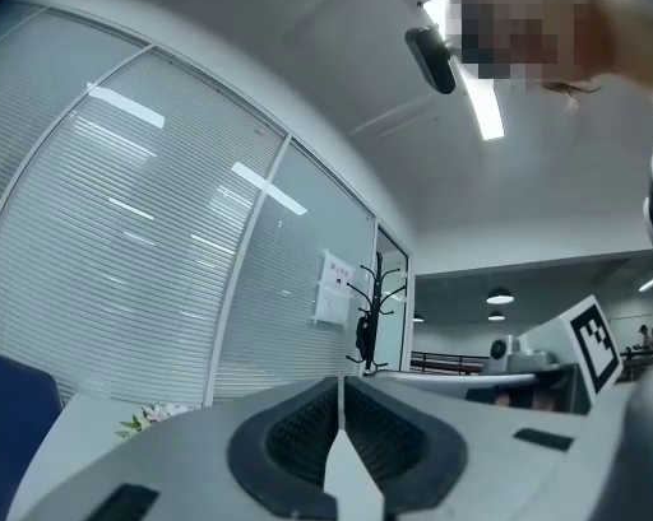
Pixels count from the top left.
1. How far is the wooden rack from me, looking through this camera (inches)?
Wooden rack not found
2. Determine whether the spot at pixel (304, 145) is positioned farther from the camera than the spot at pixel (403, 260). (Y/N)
N
